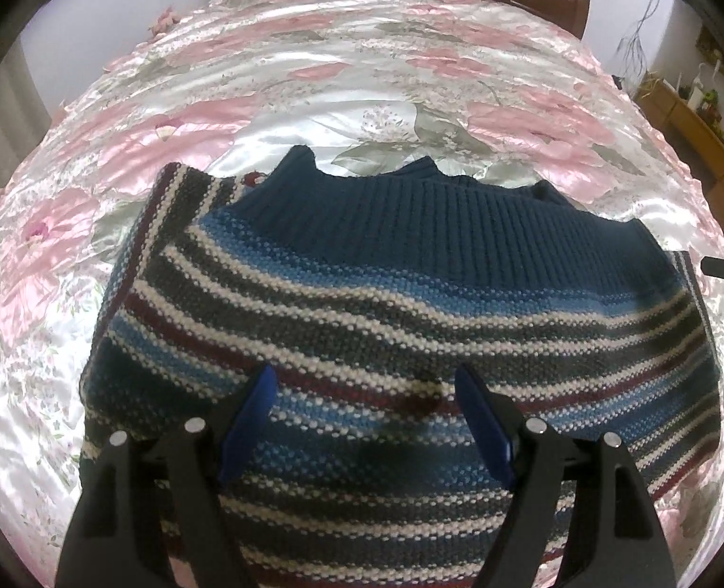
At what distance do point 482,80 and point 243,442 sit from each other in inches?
21.23

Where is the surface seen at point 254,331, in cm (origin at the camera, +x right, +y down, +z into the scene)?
(-5.2, 1.8, 13.4)

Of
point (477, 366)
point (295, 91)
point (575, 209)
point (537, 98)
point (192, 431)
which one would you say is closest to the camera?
point (192, 431)

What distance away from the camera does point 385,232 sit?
0.175 m

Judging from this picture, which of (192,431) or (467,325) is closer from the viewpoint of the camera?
(192,431)

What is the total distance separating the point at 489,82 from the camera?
353mm

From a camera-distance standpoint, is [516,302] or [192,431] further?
[516,302]

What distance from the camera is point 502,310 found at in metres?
0.155

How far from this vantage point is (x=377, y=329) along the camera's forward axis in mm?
142

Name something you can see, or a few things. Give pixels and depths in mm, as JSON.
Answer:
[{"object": "ribbed dark-blue hem", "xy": [459, 221], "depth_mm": 184}, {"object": "striped knit sweater", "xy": [402, 325], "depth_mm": 146}, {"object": "satin floral bedspread", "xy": [317, 102], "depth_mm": 261}]

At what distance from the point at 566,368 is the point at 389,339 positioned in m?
0.109

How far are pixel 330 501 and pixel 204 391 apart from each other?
7.6 cm

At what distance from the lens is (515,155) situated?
256 mm

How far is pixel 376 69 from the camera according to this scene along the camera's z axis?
0.324 meters

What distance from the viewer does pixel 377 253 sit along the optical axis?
0.545ft

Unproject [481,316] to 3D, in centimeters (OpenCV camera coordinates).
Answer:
(6.6, 1.3, 15.3)

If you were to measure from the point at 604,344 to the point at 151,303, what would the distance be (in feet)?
0.891

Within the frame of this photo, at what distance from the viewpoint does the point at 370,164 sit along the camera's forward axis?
8.85 inches
